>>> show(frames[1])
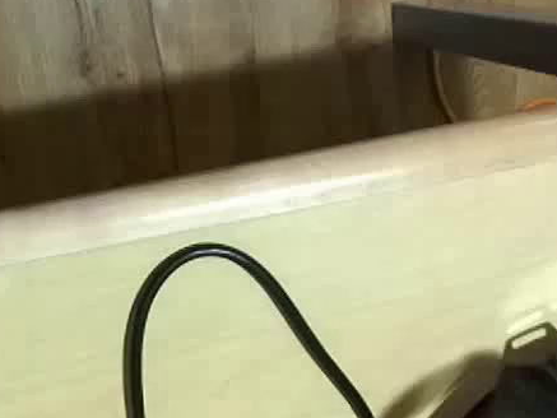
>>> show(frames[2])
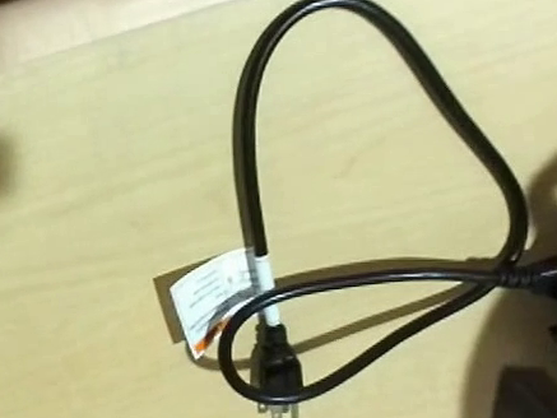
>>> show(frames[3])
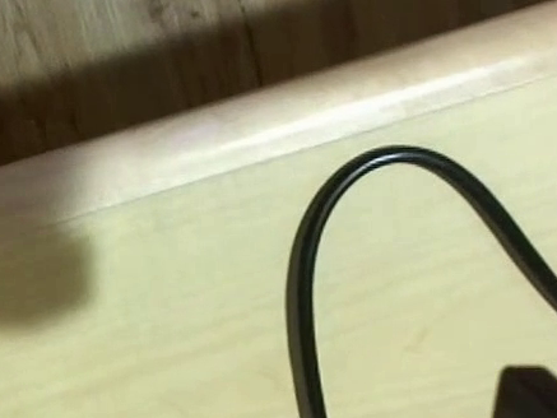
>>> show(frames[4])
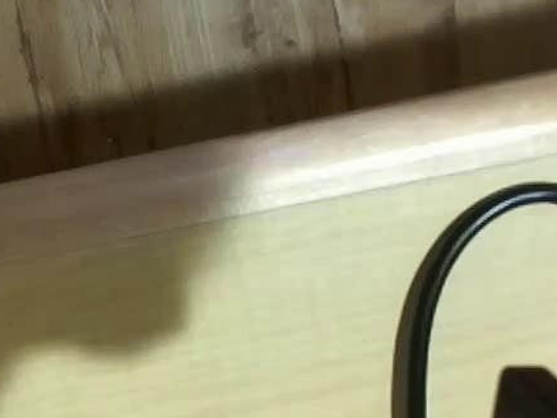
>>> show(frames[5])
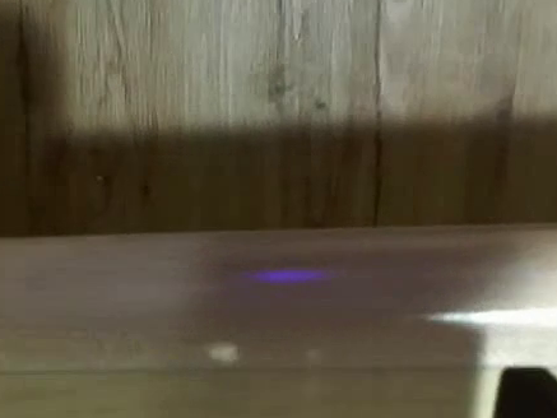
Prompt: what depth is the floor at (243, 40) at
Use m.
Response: Around 0.96 m.

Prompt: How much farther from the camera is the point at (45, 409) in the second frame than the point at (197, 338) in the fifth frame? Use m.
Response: 0.33 m.

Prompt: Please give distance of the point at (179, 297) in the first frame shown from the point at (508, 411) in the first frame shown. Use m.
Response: Around 0.38 m.

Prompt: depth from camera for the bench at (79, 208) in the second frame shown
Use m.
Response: Around 0.50 m.

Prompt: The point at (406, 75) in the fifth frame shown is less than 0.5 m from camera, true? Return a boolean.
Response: False

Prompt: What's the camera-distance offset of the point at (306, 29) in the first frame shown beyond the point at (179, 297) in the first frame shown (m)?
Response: Around 0.76 m.

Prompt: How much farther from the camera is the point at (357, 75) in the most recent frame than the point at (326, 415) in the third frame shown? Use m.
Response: 0.53 m.

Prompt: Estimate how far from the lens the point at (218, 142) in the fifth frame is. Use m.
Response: Around 0.98 m.

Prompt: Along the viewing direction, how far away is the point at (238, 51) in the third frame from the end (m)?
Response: Around 1.17 m.

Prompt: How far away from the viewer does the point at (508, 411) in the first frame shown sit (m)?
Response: Around 0.17 m.

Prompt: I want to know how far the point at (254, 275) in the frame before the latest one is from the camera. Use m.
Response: Around 0.37 m.

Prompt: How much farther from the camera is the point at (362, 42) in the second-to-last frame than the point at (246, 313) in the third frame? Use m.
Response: 0.69 m.

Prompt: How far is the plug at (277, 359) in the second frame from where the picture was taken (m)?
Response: Around 0.53 m.

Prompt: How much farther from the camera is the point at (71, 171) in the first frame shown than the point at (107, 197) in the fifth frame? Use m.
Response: 0.29 m.

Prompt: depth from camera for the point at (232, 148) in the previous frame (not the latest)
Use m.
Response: Around 0.36 m.

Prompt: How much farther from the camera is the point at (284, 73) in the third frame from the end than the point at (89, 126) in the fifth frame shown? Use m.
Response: 0.21 m.

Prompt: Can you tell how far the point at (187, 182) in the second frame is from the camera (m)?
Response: Around 0.51 m.

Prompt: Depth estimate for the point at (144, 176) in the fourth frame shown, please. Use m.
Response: Around 0.36 m.

